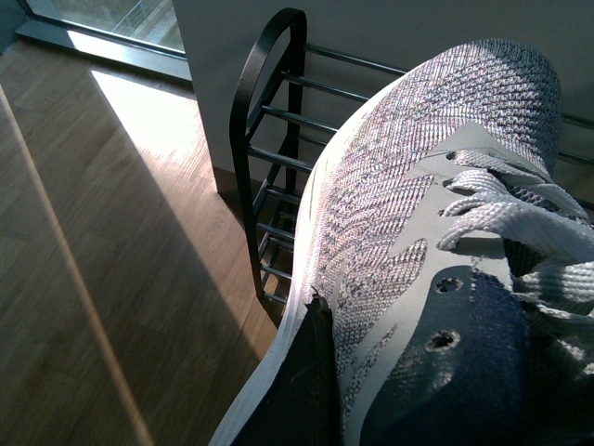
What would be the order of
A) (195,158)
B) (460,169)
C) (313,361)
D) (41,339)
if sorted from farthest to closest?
(195,158), (41,339), (460,169), (313,361)

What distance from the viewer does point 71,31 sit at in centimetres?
112.4

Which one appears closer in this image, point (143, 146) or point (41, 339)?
point (41, 339)

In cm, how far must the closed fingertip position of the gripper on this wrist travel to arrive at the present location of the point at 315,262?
1.6

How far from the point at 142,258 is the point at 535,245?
2.662ft

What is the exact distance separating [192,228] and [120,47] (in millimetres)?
663

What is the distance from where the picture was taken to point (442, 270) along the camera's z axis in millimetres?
78

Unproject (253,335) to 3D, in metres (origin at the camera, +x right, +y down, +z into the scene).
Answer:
(-0.084, 0.211, 0.725)

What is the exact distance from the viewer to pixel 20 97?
1009 mm

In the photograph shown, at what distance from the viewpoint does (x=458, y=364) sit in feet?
0.20

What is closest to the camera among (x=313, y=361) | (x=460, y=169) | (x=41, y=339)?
(x=313, y=361)

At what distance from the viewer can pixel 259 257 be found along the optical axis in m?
0.56

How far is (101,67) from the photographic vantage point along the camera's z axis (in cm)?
109.1

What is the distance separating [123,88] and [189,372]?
2.676 ft

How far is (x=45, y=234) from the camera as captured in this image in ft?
2.65

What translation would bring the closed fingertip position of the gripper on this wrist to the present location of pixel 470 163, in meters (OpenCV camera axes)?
(0.042, -0.040, 0.007)

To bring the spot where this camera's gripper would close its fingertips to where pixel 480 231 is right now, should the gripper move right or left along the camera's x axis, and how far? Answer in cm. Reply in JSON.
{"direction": "right", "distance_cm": 3.2}

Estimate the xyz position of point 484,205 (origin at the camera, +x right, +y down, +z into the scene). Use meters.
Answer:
(0.043, -0.005, 0.085)

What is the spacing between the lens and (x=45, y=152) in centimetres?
91.8

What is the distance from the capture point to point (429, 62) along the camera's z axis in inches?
6.39

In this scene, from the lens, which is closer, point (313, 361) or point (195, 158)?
point (313, 361)

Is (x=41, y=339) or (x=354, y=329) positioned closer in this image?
(x=354, y=329)

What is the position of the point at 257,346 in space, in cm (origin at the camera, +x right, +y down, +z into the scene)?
(-7.5, 22.8, 71.5)

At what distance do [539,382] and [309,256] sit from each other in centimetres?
6.8

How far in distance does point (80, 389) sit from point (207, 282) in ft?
0.96

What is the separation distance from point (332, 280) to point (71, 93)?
1196 millimetres

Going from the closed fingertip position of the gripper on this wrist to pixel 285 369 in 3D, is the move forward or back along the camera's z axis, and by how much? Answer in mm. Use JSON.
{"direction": "back", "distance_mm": 32}
